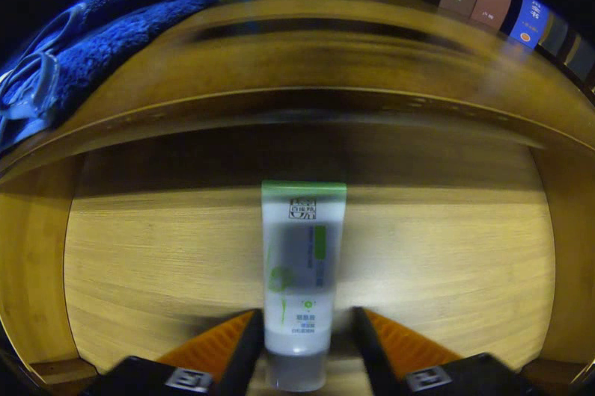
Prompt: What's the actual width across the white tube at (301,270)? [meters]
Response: Approx. 0.039 m

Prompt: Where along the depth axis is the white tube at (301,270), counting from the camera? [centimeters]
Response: Approx. 12.5 cm

